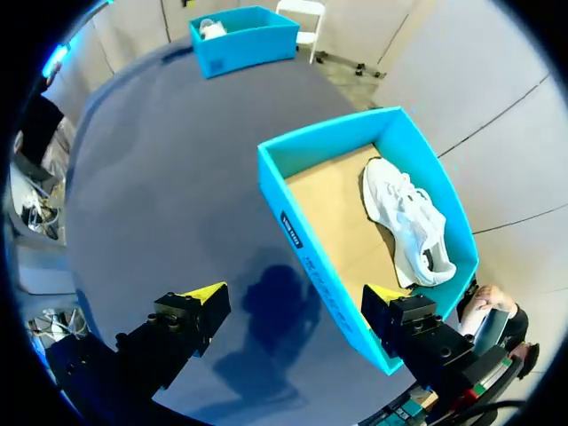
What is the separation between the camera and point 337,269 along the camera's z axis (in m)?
0.334

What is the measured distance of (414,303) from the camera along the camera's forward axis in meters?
0.070

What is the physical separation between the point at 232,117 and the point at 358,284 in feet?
1.491

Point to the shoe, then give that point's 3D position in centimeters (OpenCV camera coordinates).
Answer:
[408, 217], at (18.8, -0.1, 27.3)

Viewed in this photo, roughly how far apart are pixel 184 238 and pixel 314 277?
246 mm

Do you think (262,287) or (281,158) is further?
(262,287)

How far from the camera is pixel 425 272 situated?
269 mm

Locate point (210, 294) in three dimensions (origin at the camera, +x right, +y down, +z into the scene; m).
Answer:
(-0.047, 0.042, 0.090)

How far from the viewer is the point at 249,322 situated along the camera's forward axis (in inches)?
11.55

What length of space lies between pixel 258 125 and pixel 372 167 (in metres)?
0.261

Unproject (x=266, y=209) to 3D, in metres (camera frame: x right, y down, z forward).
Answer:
(-0.054, -0.017, 0.343)

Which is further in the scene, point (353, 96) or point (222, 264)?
point (353, 96)

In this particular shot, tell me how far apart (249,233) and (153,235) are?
0.204 meters

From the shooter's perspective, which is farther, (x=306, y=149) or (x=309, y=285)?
(x=309, y=285)

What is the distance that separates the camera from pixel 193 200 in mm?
323

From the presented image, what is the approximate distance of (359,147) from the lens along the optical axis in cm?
39.9

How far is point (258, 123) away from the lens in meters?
0.380

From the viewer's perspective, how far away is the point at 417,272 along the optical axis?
0.284 meters
